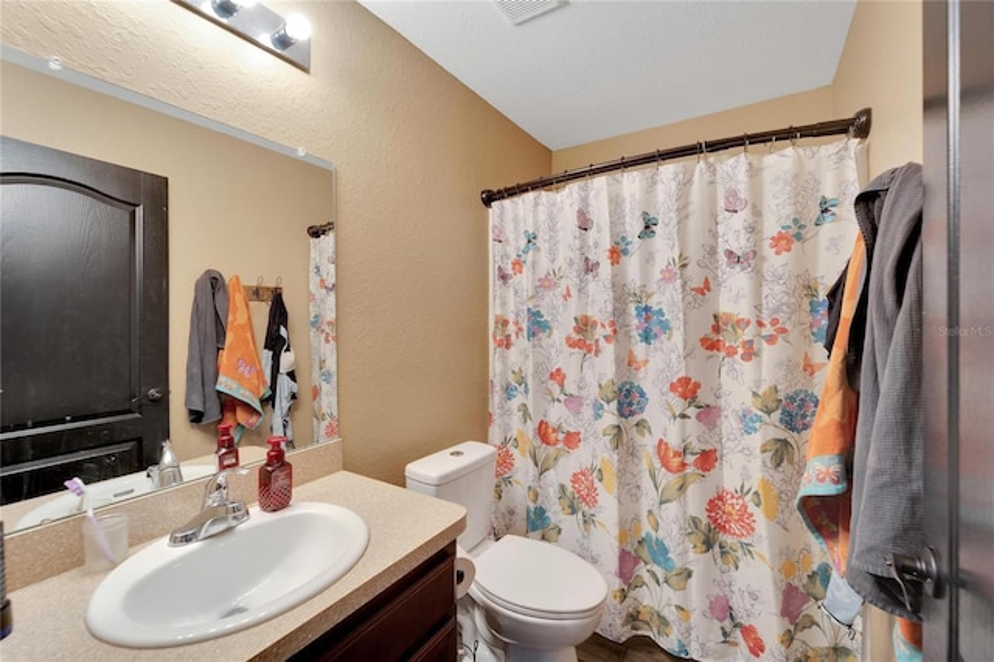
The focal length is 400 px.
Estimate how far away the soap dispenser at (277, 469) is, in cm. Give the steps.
Opposite edges: (275, 436), (275, 512)
Real size ≈ 19.0 cm
Apparent size = 512 − 436 = 76 px
Distance = focal length × real size ÷ apparent size = 400 × 19.0 ÷ 76 = 100.0 cm
